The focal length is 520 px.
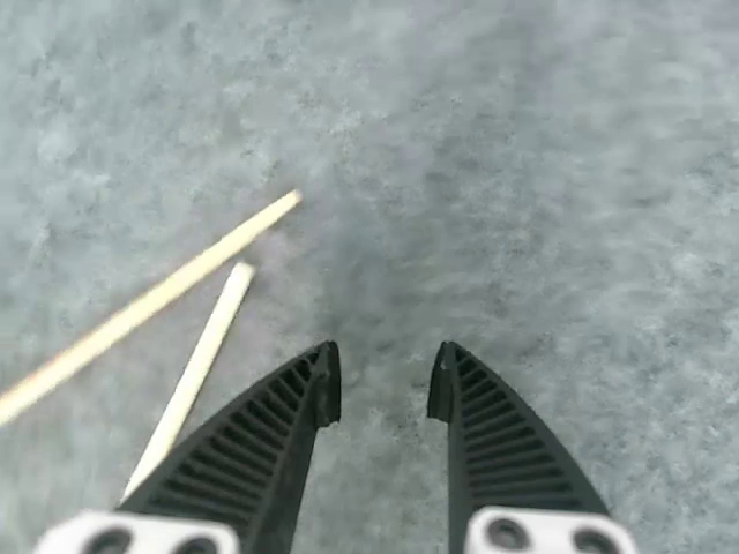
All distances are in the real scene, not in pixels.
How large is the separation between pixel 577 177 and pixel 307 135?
78 millimetres

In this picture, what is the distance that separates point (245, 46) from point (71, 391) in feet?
0.365

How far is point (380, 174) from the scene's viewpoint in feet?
0.492

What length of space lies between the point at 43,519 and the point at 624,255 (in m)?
0.178

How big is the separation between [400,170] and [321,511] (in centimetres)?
9.7

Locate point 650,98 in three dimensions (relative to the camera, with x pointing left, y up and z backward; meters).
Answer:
(-0.082, 0.049, -0.150)

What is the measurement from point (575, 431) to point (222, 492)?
0.099m

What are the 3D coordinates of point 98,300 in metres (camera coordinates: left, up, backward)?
(0.075, -0.009, -0.150)

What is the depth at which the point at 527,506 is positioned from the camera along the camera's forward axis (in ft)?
0.267

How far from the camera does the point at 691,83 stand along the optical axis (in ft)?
0.493

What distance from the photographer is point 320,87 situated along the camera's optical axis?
153 mm

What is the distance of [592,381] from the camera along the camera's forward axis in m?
0.143

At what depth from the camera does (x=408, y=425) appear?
14.3 centimetres

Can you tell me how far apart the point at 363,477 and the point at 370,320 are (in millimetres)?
42

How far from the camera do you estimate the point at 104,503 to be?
146mm

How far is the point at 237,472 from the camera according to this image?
88 mm

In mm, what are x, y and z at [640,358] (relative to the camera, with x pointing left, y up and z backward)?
(-75, -24, -144)

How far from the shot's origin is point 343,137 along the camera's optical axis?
0.151 metres
